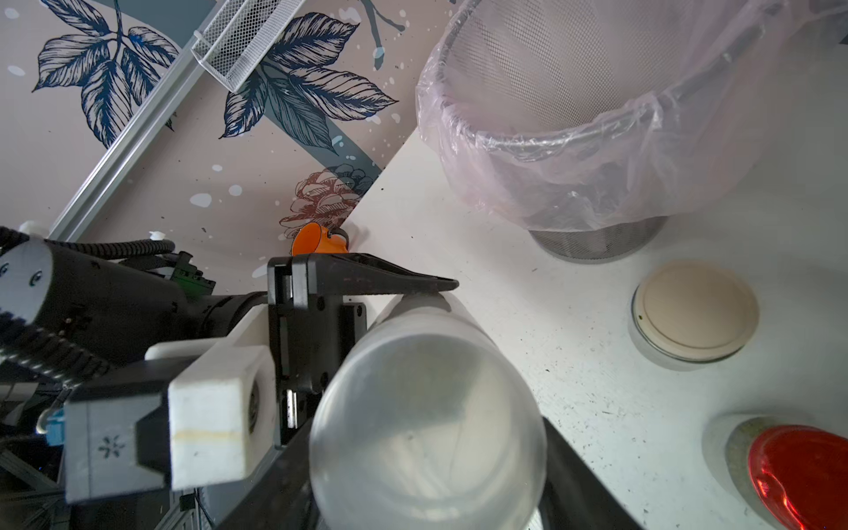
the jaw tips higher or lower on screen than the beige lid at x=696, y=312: lower
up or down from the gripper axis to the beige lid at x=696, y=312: down
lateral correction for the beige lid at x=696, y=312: 0.227 m right
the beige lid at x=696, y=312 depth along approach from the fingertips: 0.146 m
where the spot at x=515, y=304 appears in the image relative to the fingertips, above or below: above
